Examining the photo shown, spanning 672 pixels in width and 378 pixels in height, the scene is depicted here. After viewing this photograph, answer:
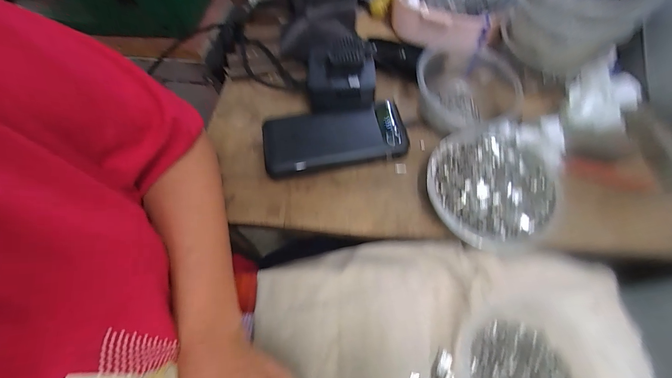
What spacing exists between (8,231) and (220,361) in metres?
0.148

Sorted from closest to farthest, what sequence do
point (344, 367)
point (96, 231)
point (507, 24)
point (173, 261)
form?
point (96, 231)
point (173, 261)
point (344, 367)
point (507, 24)

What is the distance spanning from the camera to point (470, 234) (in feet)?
0.922

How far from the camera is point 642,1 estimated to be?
0.261 metres

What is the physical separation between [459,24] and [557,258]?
28.7 centimetres

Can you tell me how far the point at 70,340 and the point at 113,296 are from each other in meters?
0.030

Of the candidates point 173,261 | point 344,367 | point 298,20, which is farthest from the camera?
point 298,20

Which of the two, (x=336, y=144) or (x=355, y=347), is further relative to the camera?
(x=336, y=144)

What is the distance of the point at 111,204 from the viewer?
192 mm

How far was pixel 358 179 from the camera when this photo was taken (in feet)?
1.051

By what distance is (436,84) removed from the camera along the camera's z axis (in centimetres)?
36.5

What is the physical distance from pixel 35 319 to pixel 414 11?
44.9 centimetres

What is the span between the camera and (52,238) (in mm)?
154

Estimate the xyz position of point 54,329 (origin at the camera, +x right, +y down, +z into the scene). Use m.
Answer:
(-0.142, 0.071, 0.149)

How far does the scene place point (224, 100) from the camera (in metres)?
0.386

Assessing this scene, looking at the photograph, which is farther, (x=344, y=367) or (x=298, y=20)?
(x=298, y=20)

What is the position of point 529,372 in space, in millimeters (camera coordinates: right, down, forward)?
(169, 160, 257)

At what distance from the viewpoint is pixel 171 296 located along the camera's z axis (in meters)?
0.217

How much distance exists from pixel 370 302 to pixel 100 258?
220 mm

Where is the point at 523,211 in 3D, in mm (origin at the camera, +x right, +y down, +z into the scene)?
(178, 21, 279)

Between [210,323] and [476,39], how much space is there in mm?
416

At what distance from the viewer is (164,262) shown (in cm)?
22.2

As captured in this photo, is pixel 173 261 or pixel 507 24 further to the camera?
pixel 507 24
